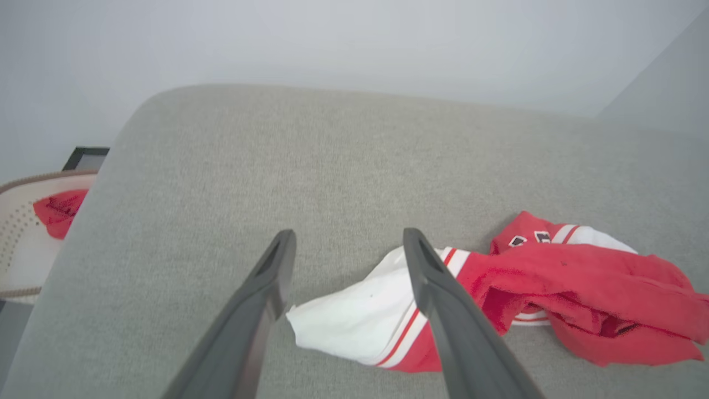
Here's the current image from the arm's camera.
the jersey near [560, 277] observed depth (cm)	19.5
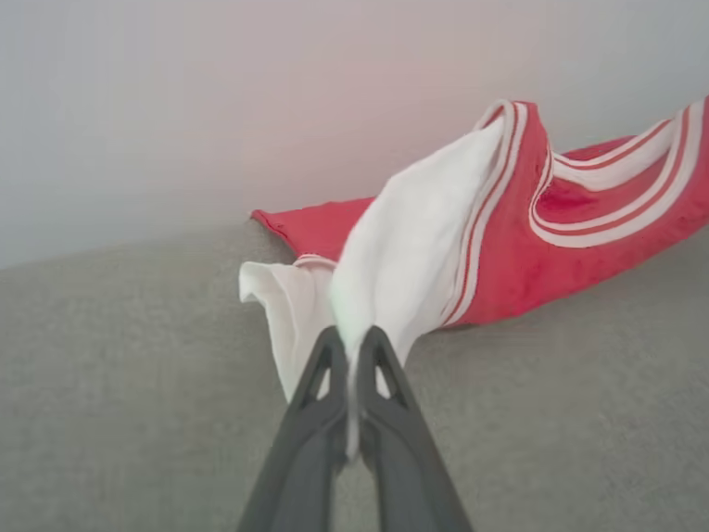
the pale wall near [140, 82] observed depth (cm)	35.2
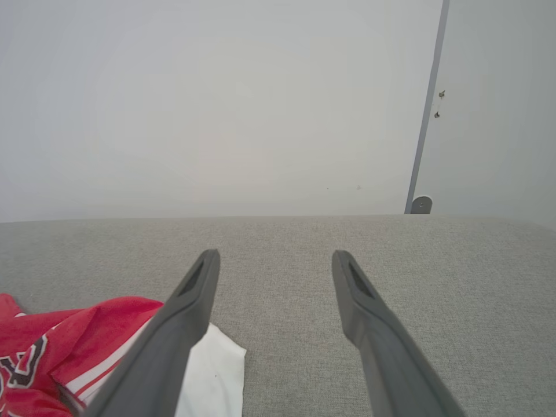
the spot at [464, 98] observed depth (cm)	52.7
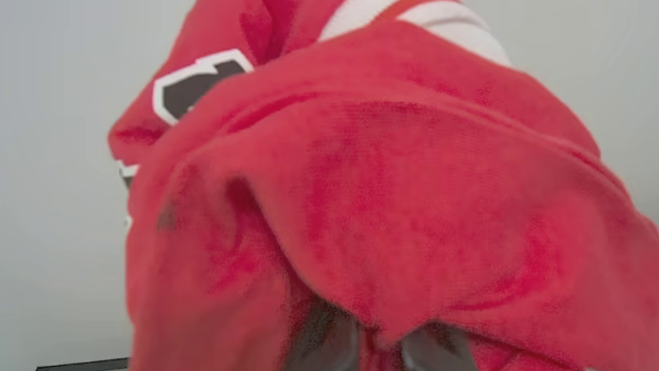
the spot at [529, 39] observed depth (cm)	45.9
